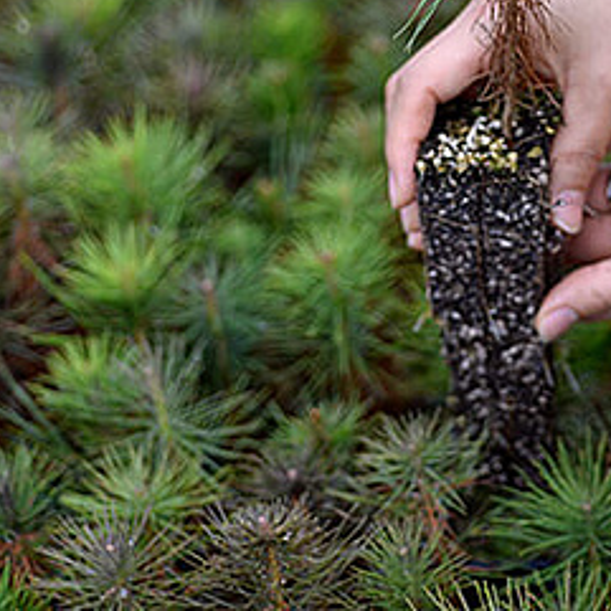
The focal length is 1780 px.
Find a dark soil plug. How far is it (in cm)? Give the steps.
Location: (495, 275)
Endpoints: (480, 107), (505, 482)
Size in pixels = √((505 - 480)² + (482 - 107)²) = 376 px
Physical size ≈ 13.6 cm
Distance = focal length · physical size / size in pixels = 1780 · 13.6 / 376 = 64.4 cm
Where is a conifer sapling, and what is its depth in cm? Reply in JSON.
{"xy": [500, 143], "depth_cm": 63.4}
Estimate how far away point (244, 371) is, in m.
0.729
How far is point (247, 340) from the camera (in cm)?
72.7
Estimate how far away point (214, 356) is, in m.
0.728
